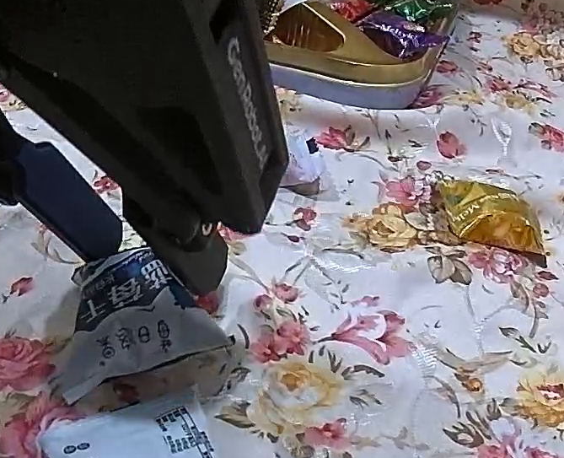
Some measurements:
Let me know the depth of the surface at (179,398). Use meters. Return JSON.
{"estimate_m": 0.184}

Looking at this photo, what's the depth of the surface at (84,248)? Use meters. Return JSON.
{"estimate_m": 0.197}

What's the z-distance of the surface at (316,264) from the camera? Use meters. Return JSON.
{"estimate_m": 0.237}

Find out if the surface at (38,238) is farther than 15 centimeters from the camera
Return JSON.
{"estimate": true}

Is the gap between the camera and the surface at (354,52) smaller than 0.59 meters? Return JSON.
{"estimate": true}

